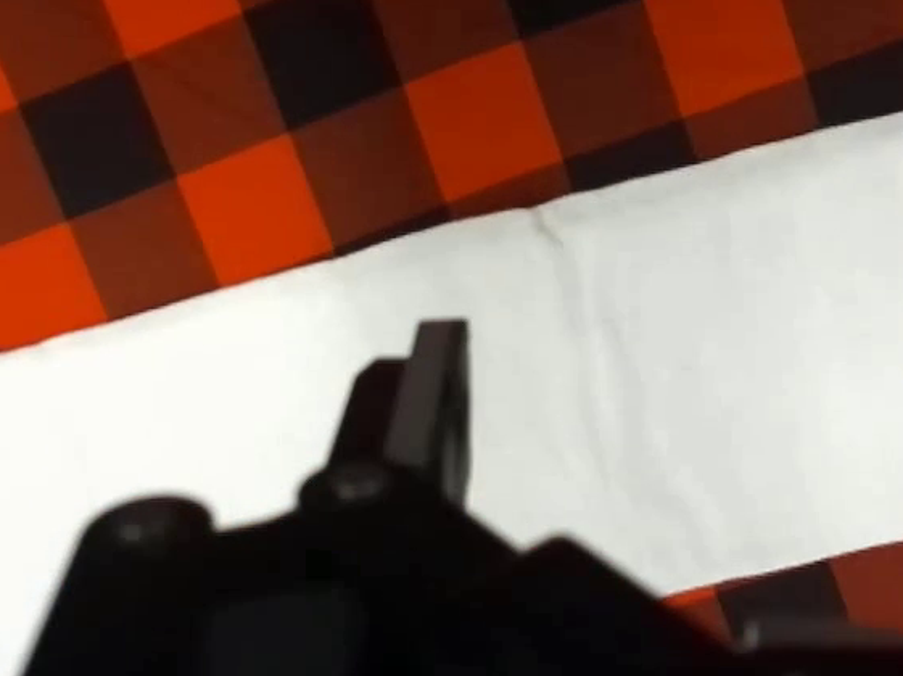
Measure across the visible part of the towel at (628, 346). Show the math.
Real span ≈ 14.1 cm
Opposite edges: (591, 193), (687, 586)
Span in the image = √((687 − 591)² + (586 − 193)²) = 405 px
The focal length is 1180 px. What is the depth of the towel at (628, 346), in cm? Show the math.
Depth = focal length × real span / span in the image = 1180 × 14.1 / 405 = 41.1 cm
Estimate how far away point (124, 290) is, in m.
0.392
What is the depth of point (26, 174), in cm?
38.4
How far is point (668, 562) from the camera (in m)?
0.406
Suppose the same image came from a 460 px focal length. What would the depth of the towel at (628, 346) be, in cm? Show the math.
Depth = focal length × real span / span in the image = 460 × 14.1 / 405 = 16.0 cm
